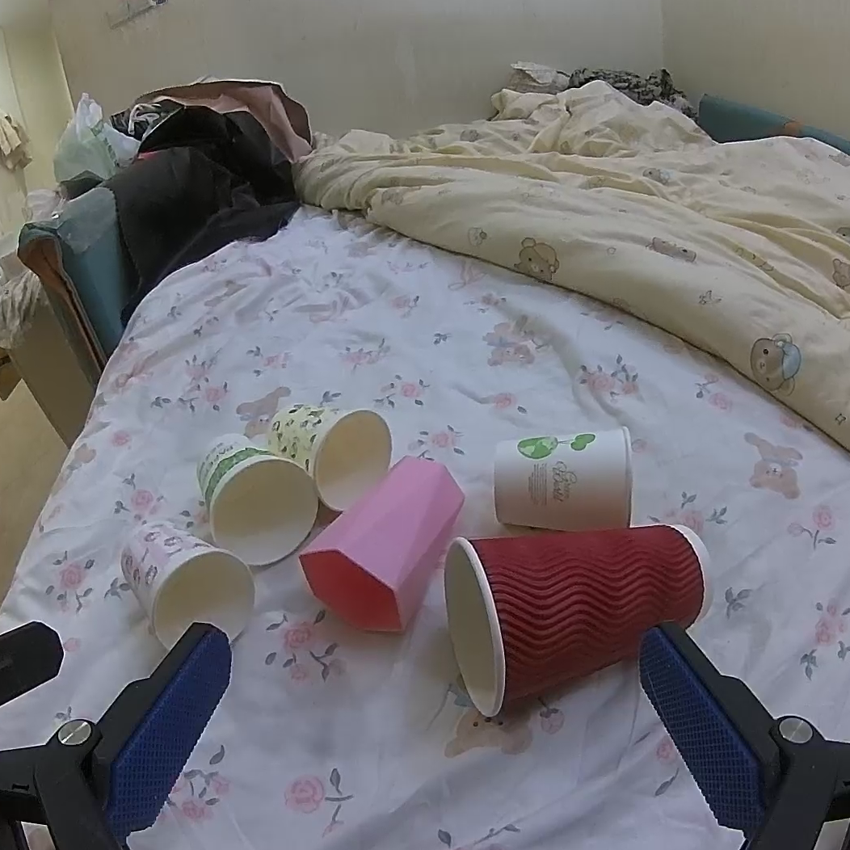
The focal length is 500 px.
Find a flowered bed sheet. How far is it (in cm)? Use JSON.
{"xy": [454, 819], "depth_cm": 19.4}
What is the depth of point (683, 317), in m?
0.405
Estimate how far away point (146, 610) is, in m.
0.237
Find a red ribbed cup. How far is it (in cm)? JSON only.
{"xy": [582, 607], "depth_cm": 20.5}
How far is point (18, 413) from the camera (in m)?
1.426
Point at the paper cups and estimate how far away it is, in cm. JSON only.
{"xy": [261, 502], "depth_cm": 29.1}
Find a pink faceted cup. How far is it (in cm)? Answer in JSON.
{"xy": [386, 550], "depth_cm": 25.3}
